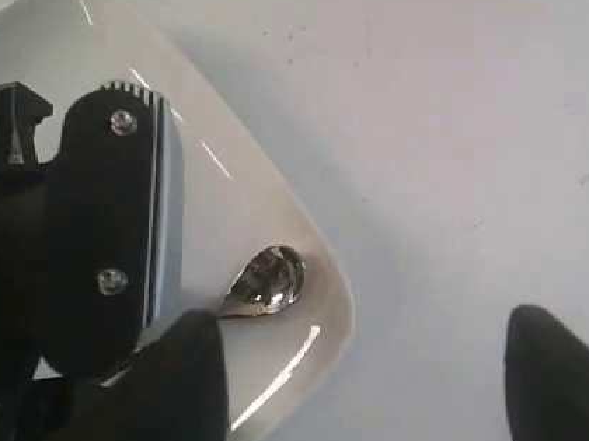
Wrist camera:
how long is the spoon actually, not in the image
4.0 centimetres
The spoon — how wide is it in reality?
2.7 centimetres
